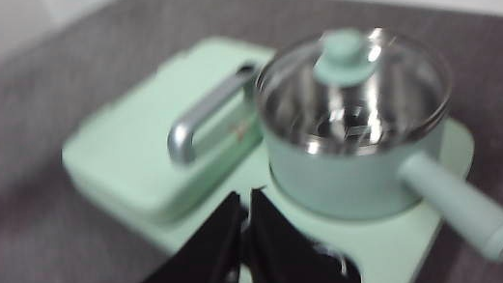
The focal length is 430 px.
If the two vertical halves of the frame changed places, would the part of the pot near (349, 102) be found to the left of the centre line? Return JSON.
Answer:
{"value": "yes"}
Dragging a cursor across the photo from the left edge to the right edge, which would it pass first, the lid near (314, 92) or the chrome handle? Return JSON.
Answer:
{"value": "the chrome handle"}
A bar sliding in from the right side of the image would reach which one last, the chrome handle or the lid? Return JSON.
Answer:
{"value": "the chrome handle"}
